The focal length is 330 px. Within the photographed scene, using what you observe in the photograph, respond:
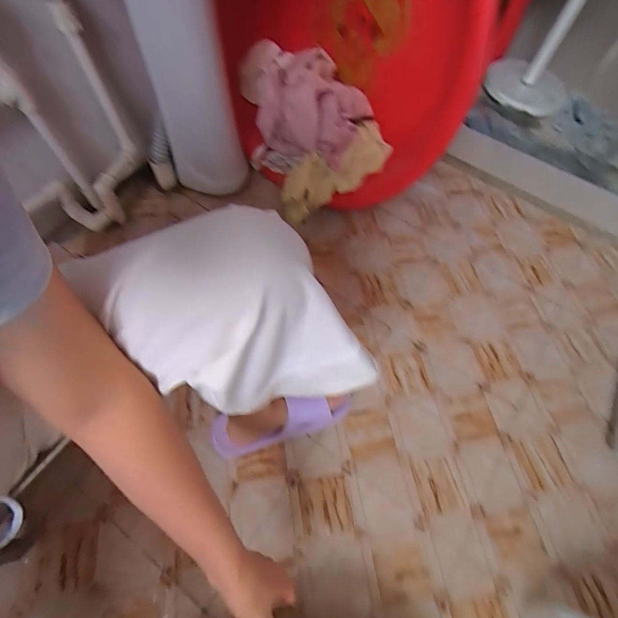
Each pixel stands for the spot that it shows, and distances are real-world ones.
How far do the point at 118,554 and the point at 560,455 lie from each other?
31.67 inches

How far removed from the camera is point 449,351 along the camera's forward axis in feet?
2.413

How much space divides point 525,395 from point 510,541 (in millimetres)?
272

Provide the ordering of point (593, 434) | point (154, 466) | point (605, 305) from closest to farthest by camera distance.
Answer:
point (154, 466) → point (593, 434) → point (605, 305)

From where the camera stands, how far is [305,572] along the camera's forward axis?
1.768 ft

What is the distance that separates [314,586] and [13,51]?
99.6 cm

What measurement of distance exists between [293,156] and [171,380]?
0.691m

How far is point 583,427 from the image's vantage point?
2.163 ft

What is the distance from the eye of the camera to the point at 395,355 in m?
0.727

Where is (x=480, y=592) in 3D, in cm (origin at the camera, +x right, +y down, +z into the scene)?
(27.5, 45.5, 53.8)

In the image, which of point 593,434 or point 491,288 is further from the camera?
point 491,288

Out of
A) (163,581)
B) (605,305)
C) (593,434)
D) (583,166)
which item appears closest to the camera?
(163,581)

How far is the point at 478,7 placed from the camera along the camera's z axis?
61.0 centimetres

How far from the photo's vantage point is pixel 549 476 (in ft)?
2.047

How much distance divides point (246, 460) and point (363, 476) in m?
0.216

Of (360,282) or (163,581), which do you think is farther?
(360,282)

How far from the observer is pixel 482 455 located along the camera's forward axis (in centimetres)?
63.4

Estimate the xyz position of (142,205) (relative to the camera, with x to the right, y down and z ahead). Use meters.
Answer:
(-0.418, -0.261, 0.841)

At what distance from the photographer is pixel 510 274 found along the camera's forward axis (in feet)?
2.700

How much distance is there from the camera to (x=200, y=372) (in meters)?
0.295

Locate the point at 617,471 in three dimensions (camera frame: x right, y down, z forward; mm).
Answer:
(567, 299, 616)

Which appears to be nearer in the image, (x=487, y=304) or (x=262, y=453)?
(x=262, y=453)

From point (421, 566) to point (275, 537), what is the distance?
24.7cm
